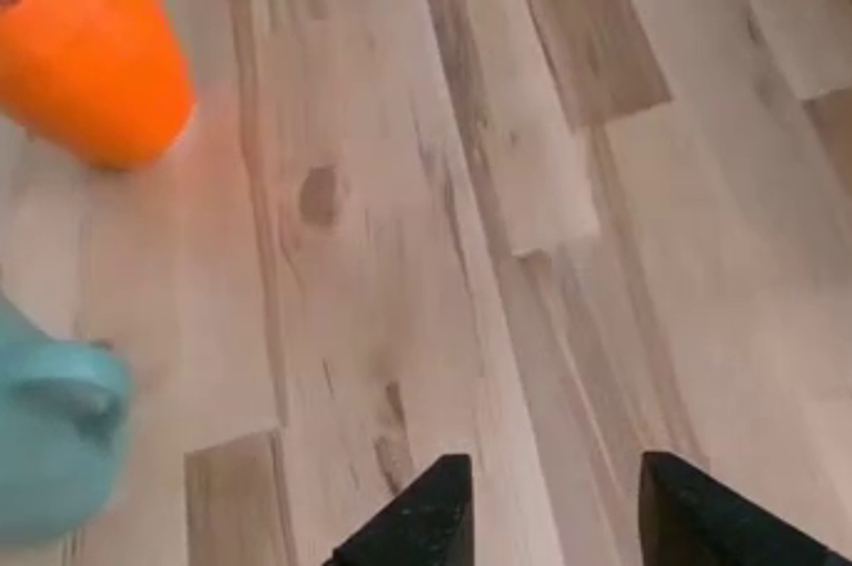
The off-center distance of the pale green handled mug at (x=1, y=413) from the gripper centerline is 158mm left.
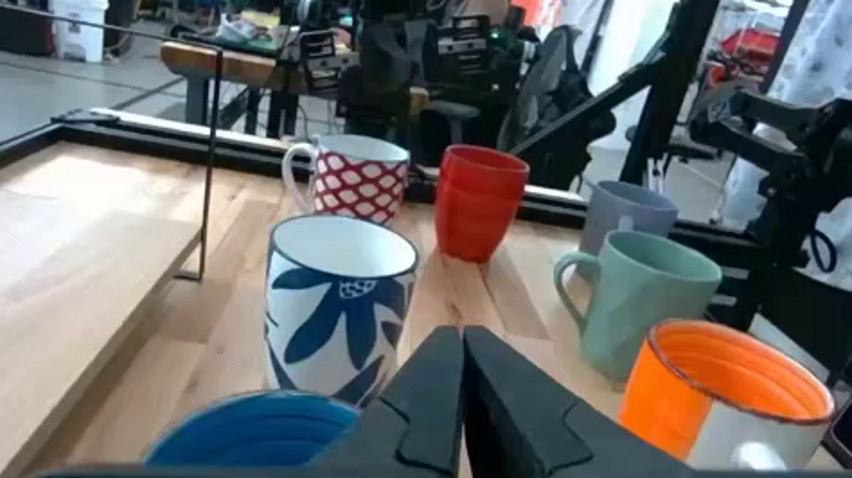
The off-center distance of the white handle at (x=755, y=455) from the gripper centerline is 139mm right.
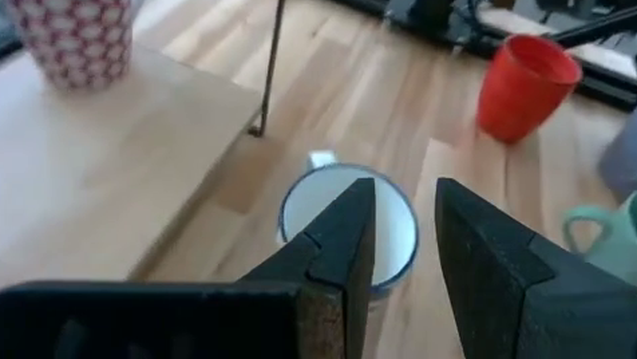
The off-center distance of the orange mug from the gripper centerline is 154mm right.
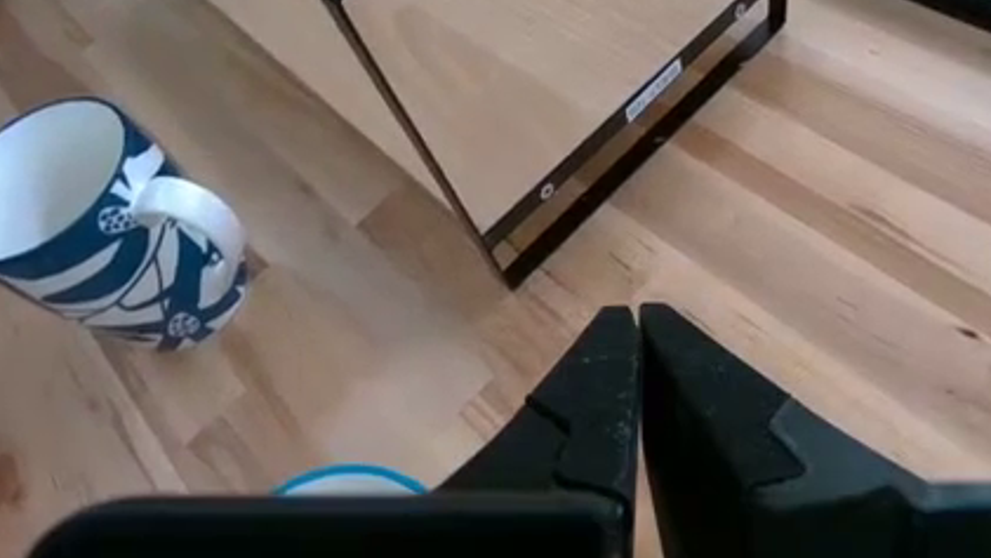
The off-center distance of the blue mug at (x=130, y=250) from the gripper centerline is 187mm left.
